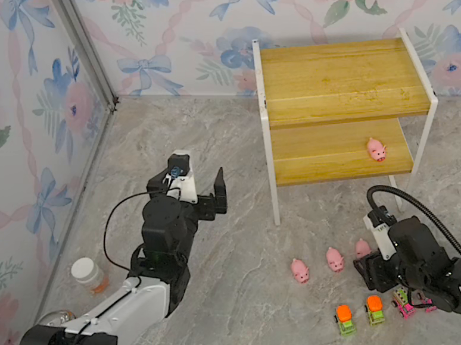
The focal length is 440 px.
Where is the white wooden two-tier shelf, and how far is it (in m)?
(346, 112), 0.749 m
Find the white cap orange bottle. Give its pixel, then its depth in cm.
(85, 271), 83.5 cm
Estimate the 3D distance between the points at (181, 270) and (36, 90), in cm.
55.2
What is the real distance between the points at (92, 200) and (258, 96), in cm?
55.4
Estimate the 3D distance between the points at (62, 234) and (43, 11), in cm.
50.1
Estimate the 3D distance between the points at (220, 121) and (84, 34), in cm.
38.6
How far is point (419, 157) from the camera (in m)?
0.843
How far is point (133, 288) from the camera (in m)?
0.604
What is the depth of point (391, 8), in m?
1.051
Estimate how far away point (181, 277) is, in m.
0.676
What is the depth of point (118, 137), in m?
1.152
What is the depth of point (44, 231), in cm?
96.3
